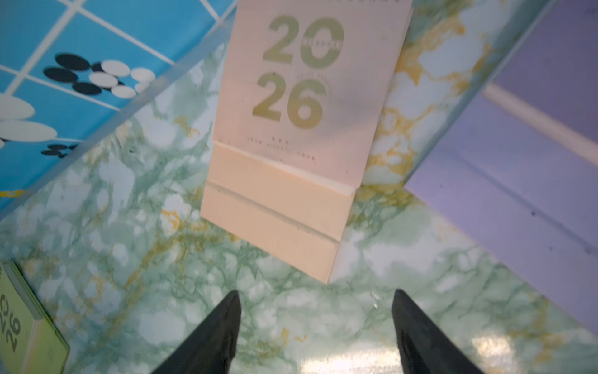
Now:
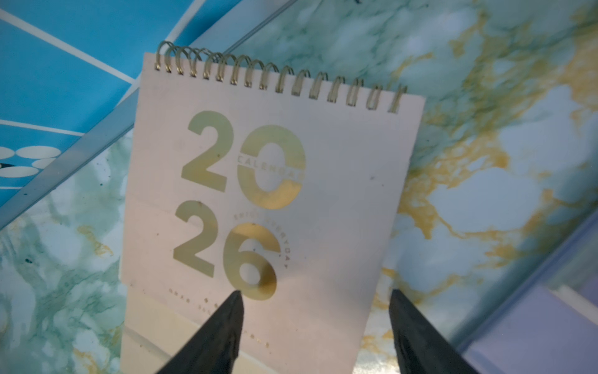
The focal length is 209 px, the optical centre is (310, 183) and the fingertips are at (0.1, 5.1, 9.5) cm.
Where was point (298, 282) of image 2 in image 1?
[336, 110]
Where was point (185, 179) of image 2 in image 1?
[265, 60]
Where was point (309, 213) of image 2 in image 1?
[343, 69]
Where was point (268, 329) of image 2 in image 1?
[314, 147]
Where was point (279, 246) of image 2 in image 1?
[325, 90]
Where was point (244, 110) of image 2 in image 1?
[306, 11]
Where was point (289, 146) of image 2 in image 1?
[334, 28]
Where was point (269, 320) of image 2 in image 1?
[315, 140]
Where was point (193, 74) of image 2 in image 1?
out of view
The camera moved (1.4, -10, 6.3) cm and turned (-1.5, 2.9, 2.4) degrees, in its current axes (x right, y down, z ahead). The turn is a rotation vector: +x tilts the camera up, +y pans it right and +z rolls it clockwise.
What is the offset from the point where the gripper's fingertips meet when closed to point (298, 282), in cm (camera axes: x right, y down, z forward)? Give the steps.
Same point in image 1: (336, 110)
Lens distortion: small, but non-square pixels can throw off triangulation
Depth ≈ 10.2 cm
Right of the camera ≈ -0.6 cm
Down from the camera ≈ 4.5 cm
From the fingertips = (right, down, depth) − fingertips = (-0.6, 4.5, 10.2) − (0.1, 5.1, 9.5) = (-0.7, -0.6, 0.7) cm
Would the fingertips close on that exact spot? maybe
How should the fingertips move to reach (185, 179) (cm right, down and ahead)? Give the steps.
Same point in image 1: (265, 60)
Lens distortion: small, but non-square pixels can throw off triangulation
Depth ≈ 11.4 cm
Right of the camera = (x − centre x) × depth ÷ focal length = (185 − 310) × 11.4 ÷ 209 = -6.8 cm
Down from the camera = (y − centre y) × depth ÷ focal length = (179 − 183) × 11.4 ÷ 209 = -0.2 cm
From the fingertips = (right, down, depth) − fingertips = (-6.8, -0.2, 11.4) − (0.1, 5.1, 9.5) = (-6.9, -5.3, 1.9) cm
Would the fingertips close on that exact spot? no
